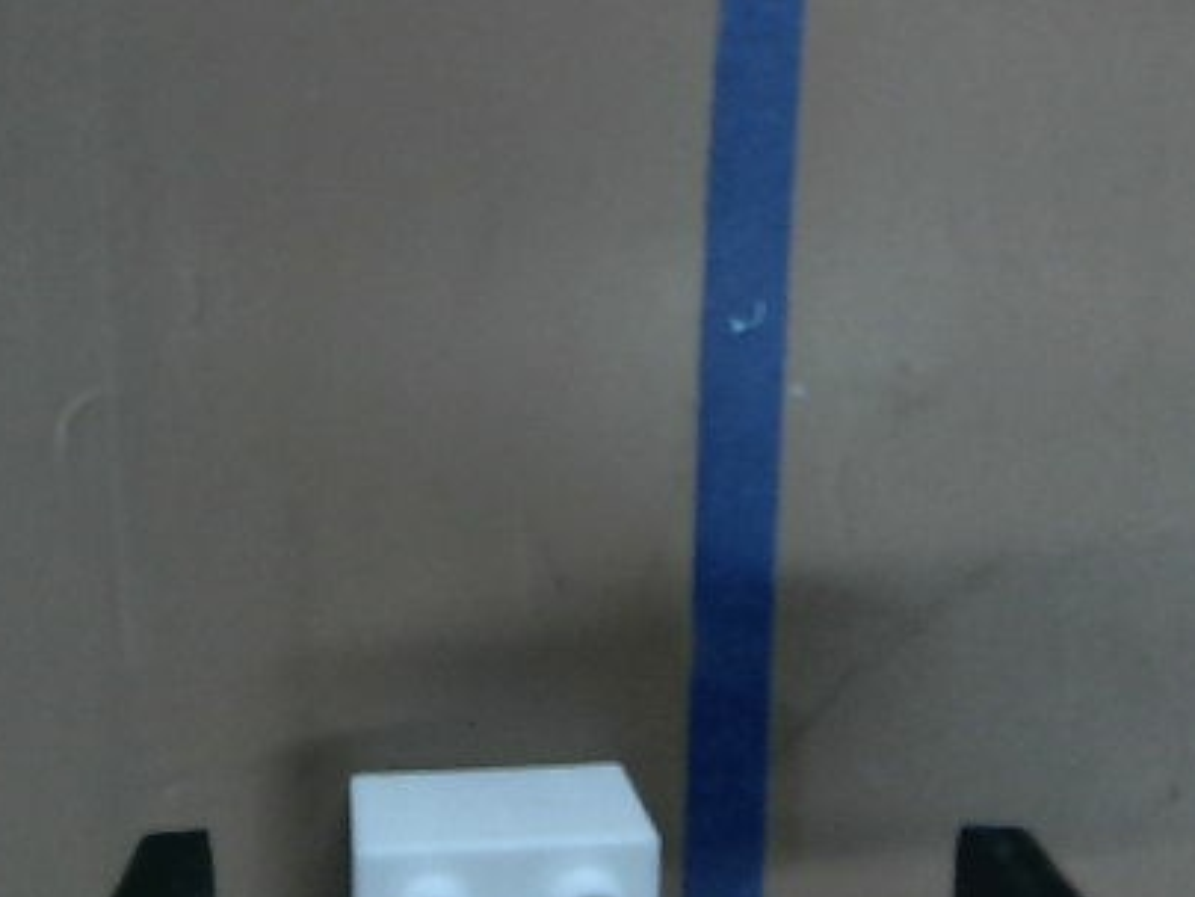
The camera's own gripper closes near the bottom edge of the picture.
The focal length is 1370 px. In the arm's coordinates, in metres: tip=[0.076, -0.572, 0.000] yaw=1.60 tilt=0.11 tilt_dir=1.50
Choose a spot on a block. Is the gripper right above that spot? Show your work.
Block: pixel (501, 877)
Spot straight below the gripper: (593, 863)
Offset right in the image ≈ -0.012 m
Offset up in the image ≈ 0.004 m
Image right, in the arm's axes = (cos(yaw), sin(yaw)) = (cos(1.60), sin(1.60)) = (-0.029, 1.000)
Image up, in the arm's axes = (-sin(yaw), cos(yaw)) = (-1.000, -0.029)
Move = offset right × image right + offset up × image up = -0.012 × (-0.029, 1.000) + 0.004 × (-1.000, -0.029) = (-0.004, -0.012) m
Goal = tip + move = (0.076, -0.572) + (-0.004, -0.012) = (0.072, -0.584) m
Length of the move = √((-0.004)² + (-0.012)²) = 0.013 m
Lined up (within 0.02 m)? 0.013 < 0.02, so yes
